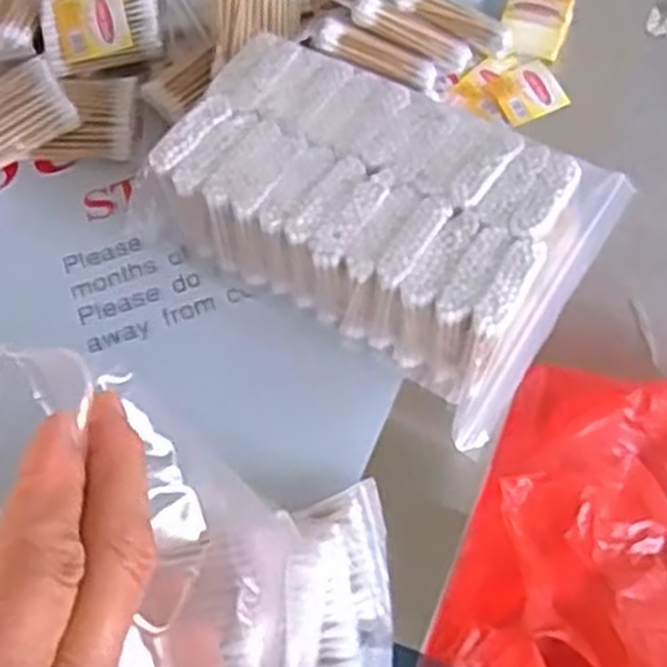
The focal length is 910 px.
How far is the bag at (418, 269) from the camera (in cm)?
47.9
